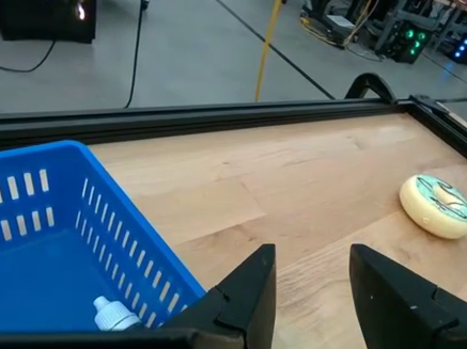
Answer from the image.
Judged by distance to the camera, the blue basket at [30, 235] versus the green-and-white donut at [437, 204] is closer.
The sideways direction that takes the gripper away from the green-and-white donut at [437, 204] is left.
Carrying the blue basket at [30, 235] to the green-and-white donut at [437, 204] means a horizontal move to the right in the frame.
